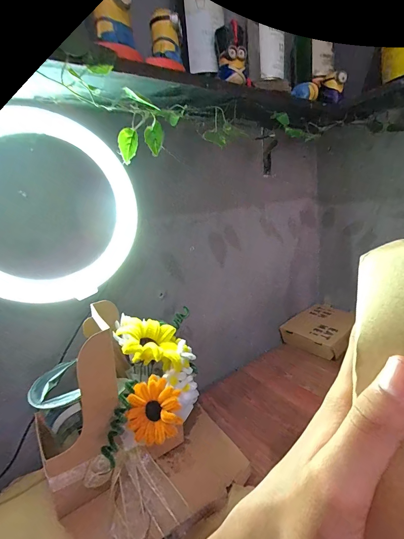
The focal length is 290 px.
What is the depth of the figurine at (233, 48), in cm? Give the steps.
Edges: (231, 19), (241, 85)
True size ≈ 10.4 cm
Size in pixels = √((241 − 231)² + (85 − 19)²) = 67 px
Depth = focal length × true size / size in pixels = 290 × 10.4 / 67 = 45.0 cm
